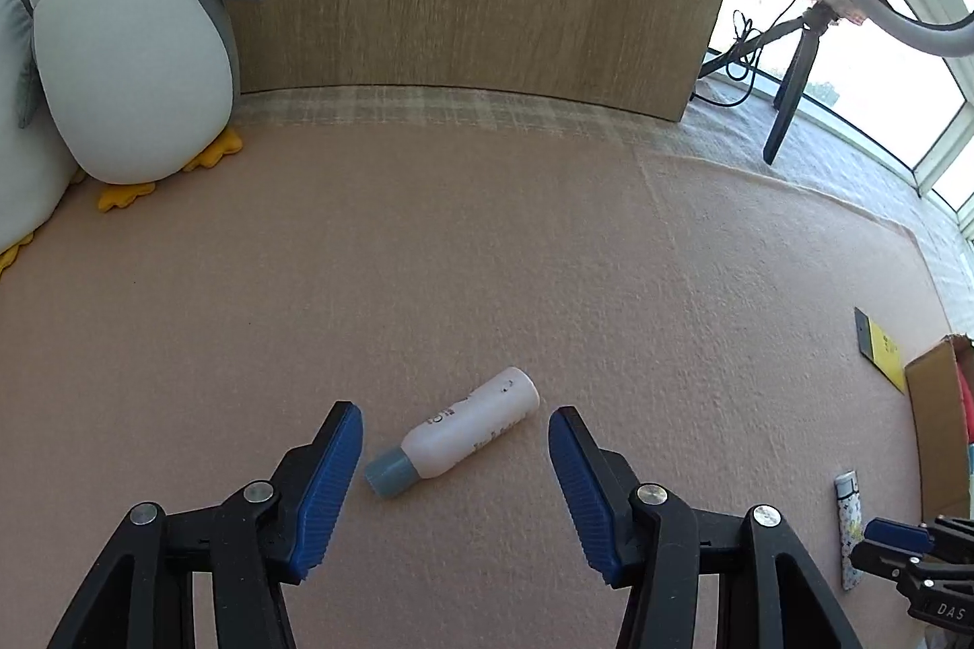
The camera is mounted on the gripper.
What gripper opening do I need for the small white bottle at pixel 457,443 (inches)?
0.8
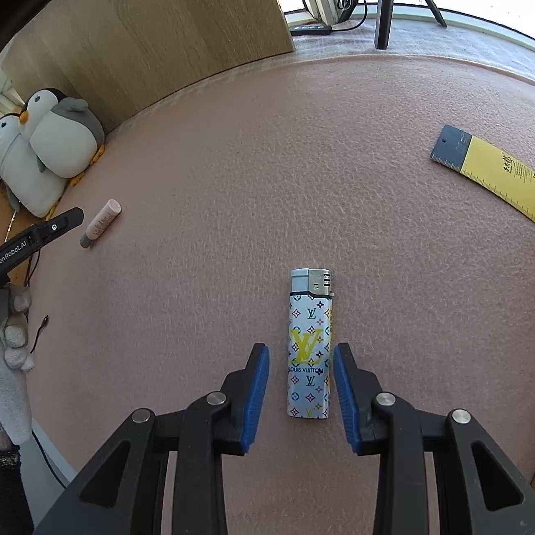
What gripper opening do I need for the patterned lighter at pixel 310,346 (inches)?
0.8
